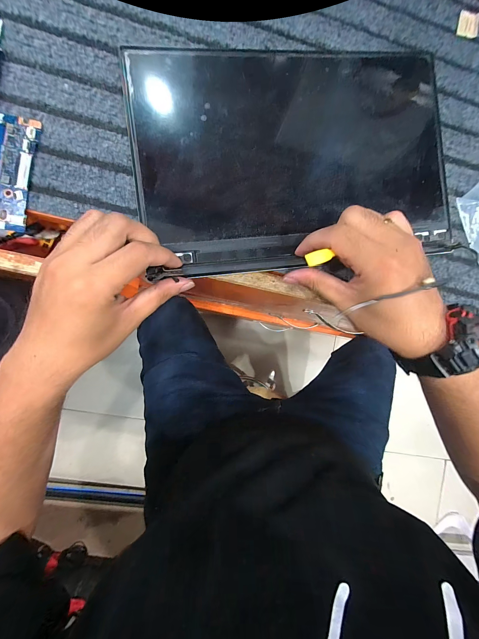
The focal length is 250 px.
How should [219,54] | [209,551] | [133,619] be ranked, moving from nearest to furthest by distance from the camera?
[133,619]
[209,551]
[219,54]

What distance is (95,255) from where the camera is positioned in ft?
0.561

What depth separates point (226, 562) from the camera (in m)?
0.208

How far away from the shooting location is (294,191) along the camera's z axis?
0.820 ft

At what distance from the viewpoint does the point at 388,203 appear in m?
0.263

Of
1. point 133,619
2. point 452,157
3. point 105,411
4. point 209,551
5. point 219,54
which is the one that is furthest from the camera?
point 105,411

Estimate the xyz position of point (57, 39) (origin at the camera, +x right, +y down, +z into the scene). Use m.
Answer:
(-0.163, -0.251, 0.227)

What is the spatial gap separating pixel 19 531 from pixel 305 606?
255 millimetres

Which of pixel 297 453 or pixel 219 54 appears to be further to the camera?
pixel 297 453

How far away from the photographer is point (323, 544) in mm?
215

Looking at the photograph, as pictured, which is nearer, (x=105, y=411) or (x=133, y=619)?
(x=133, y=619)

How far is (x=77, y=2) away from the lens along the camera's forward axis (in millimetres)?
229

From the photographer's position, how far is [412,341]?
0.204m

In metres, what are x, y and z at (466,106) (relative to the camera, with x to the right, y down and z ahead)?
(0.253, -0.237, 0.283)

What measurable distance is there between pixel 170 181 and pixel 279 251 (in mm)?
120

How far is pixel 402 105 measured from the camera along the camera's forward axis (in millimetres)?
265

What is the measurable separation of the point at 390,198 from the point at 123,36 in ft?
0.981

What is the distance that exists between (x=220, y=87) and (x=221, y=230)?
13.7 cm

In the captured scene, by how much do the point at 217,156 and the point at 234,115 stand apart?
0.143 ft

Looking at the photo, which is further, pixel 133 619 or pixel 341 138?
pixel 341 138

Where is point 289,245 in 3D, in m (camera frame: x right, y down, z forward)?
(0.049, -0.071, 0.245)

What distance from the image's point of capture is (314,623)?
17.3 cm

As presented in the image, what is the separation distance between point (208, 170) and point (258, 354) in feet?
2.782
